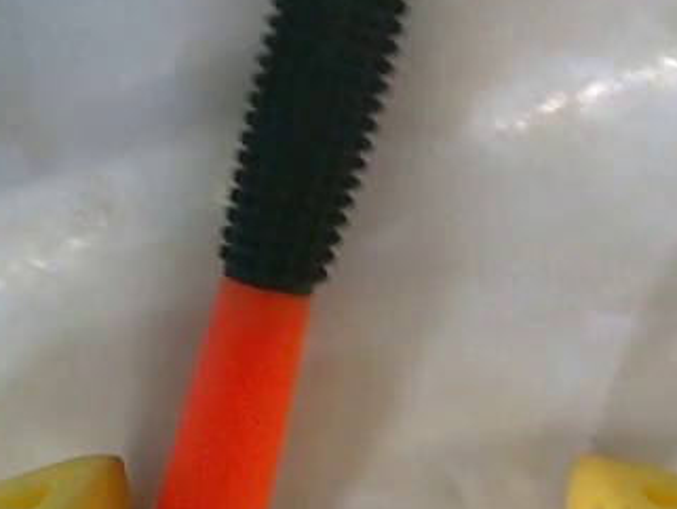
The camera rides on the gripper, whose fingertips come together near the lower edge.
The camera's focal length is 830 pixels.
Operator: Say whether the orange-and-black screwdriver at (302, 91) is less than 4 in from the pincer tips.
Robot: Yes.
